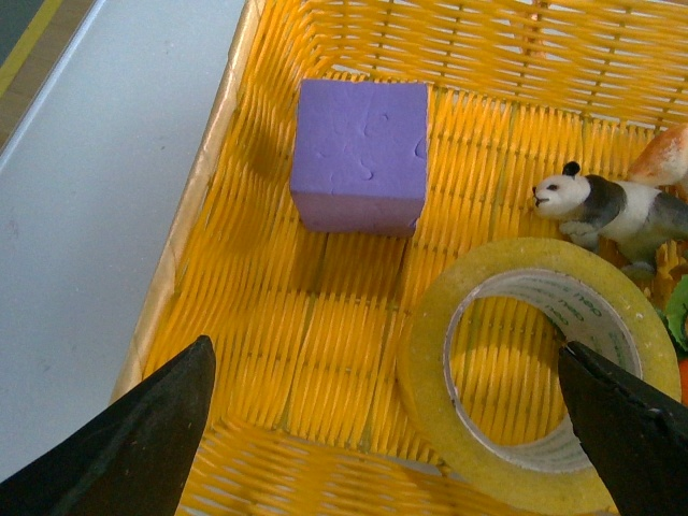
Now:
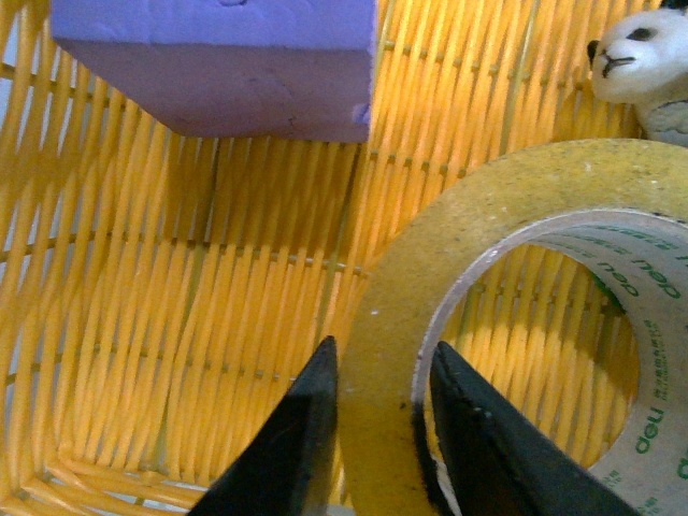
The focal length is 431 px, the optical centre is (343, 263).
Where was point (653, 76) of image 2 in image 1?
[560, 207]
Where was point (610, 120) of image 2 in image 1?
[550, 227]
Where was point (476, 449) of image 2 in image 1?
on the gripper
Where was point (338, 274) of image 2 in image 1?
[394, 312]
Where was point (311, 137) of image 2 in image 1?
[381, 233]
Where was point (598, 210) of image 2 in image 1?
[529, 269]
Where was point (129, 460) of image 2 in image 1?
[266, 422]
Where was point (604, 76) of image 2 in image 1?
[537, 206]
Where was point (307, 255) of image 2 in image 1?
[377, 300]
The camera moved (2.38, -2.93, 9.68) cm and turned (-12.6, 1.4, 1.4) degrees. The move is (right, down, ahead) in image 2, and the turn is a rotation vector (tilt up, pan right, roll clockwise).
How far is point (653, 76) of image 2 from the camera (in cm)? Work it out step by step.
Same point in image 1: (560, 207)
Lens distortion: small
Without the rotation = (560, 207) rotated by (12.6, -1.4, -1.4) degrees = (556, 102)
Shift in x = 556 - 653 = -97 px
Pixels from centre = 556 - 343 = 213 px
Depth = (focal length × move right - pixels from centre × move ahead) / shift = (431 × 2.38 - 213 × 9.68) / (-97) = (1025.78 - 2061.84) / (-97) = -1036.06 / (-97) = 10.7 cm
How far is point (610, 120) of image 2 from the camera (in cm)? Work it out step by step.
Same point in image 1: (550, 227)
Lens distortion: small
Without the rotation = (550, 227) rotated by (12.6, -1.4, -1.4) degrees = (544, 124)
Shift in x = 544 - 610 = -66 px
Pixels from centre = 544 - 343 = 201 px
Depth = (focal length × move right - pixels from centre × move ahead) / shift = (431 × 2.38 - 201 × 9.68) / (-66) = (1025.78 - 1945.68) / (-66) = -919.9 / (-66) = 13.9 cm
